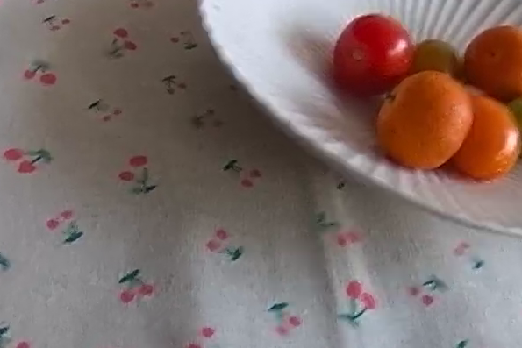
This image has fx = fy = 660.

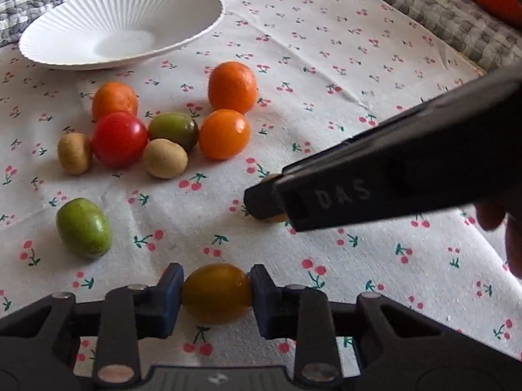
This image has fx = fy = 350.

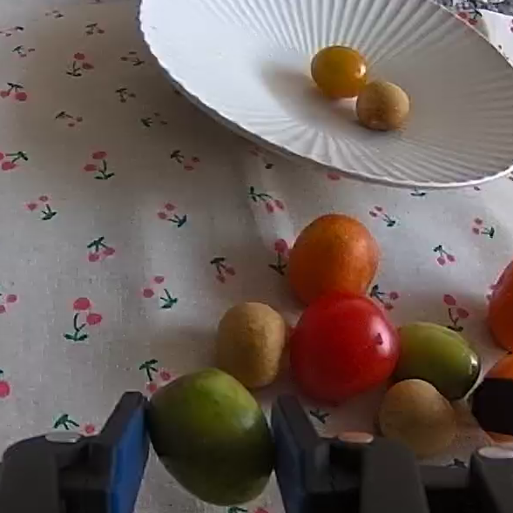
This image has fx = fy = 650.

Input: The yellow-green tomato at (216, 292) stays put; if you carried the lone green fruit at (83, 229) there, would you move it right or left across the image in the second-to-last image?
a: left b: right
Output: b: right
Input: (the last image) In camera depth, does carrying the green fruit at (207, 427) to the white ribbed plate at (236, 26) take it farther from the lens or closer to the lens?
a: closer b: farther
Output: b: farther
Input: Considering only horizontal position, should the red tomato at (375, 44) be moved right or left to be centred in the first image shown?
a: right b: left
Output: b: left
